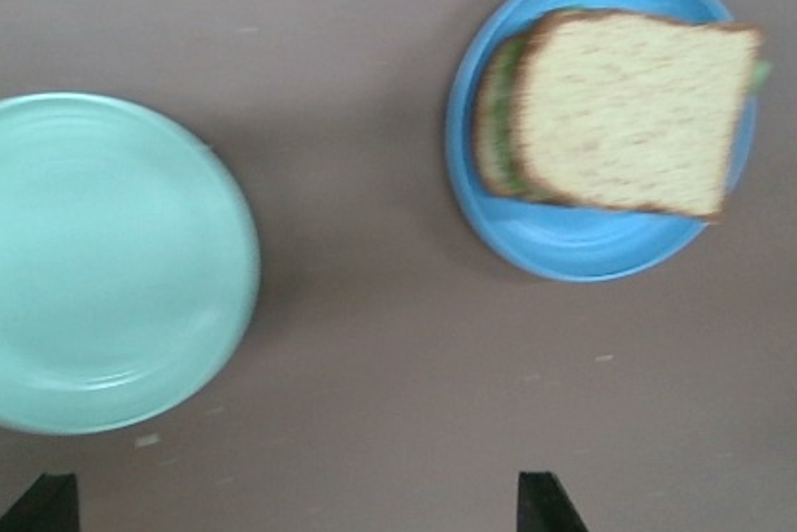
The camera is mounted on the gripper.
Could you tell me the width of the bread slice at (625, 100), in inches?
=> 5.5
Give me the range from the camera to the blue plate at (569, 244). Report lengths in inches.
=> 19.1
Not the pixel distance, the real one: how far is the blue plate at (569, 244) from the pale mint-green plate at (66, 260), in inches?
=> 12.3
